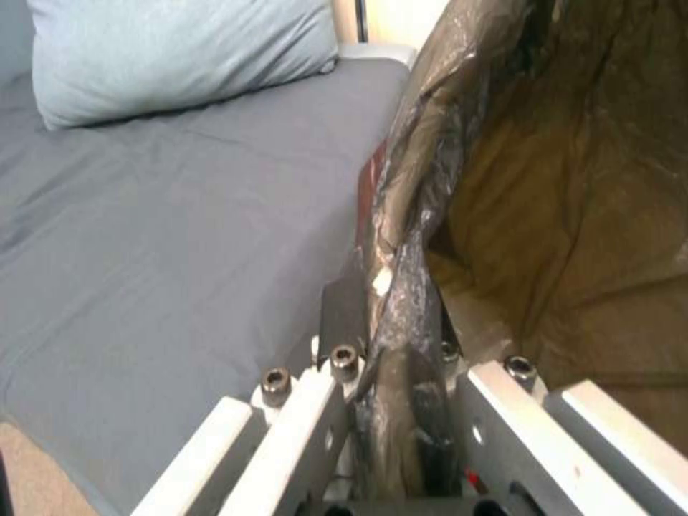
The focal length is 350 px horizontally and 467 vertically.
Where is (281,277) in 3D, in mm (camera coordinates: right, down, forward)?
(-63, 12, 362)

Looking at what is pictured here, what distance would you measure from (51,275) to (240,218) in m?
0.228

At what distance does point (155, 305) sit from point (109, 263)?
10.7 centimetres

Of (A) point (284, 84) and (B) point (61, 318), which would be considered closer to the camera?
(B) point (61, 318)

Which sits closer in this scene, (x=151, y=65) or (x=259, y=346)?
(x=259, y=346)

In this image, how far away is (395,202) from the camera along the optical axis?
4.50 inches

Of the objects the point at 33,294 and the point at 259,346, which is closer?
the point at 259,346

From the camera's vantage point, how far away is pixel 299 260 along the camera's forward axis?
1.243ft

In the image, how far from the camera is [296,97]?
2.147ft

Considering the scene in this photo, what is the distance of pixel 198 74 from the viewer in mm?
668

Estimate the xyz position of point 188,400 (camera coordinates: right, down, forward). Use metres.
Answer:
(-0.128, 0.086, 0.289)

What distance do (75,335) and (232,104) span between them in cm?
43.8

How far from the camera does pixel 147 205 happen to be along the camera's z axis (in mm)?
488

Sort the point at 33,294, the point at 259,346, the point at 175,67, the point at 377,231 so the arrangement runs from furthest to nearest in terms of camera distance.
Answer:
the point at 175,67, the point at 33,294, the point at 259,346, the point at 377,231

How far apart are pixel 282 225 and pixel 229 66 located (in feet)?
1.249

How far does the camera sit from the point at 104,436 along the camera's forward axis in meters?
0.280

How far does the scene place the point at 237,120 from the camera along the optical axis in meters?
0.630

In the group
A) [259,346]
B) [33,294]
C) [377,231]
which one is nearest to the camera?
[377,231]

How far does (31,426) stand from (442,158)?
1.206 feet

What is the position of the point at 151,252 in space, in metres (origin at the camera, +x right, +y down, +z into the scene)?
(-0.228, -0.008, 0.417)

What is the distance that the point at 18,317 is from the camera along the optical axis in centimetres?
37.8

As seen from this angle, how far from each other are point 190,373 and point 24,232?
14.73 inches

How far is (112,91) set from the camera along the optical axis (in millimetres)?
689
